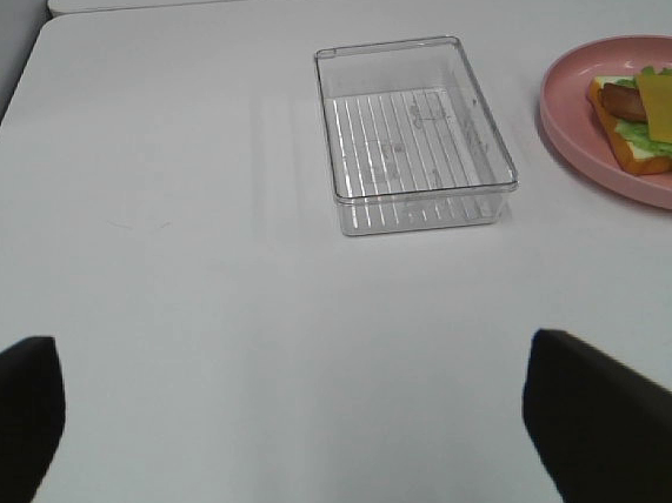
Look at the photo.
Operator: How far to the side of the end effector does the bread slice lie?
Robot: 10.7 inches right
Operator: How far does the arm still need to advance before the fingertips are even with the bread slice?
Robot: 13.2 inches
